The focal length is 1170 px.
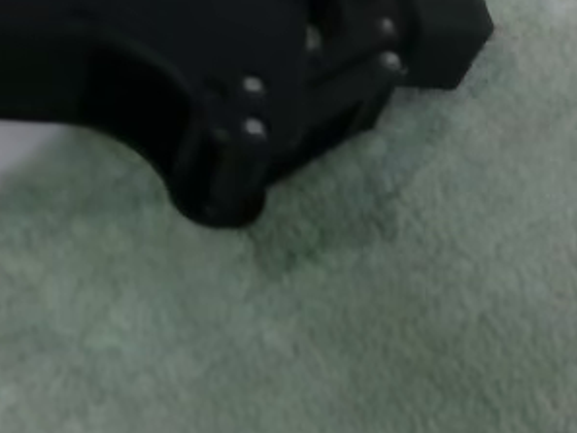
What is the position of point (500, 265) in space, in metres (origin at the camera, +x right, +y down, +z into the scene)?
(0.044, 0.010, 0.245)

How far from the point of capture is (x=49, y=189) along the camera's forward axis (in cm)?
26.5

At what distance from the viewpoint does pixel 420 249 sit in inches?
9.77

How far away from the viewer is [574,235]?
247 mm

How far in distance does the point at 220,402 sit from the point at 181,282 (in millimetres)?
29

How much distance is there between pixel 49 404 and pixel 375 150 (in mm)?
89

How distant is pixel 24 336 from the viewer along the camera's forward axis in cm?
24.6

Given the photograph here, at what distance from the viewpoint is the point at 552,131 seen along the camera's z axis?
26.1 cm

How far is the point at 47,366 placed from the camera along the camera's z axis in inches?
9.53

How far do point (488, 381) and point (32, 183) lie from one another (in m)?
0.11

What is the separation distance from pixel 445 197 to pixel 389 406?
50 millimetres

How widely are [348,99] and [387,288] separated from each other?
1.63 inches

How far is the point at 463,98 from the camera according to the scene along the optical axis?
0.876ft

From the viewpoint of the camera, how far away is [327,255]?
25.0 centimetres

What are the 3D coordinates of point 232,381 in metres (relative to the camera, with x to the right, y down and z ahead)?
(-0.011, 0.033, 0.236)

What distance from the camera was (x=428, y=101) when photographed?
26.8 centimetres

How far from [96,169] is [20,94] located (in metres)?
0.06

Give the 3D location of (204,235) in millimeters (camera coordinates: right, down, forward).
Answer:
(-18, 4, 255)
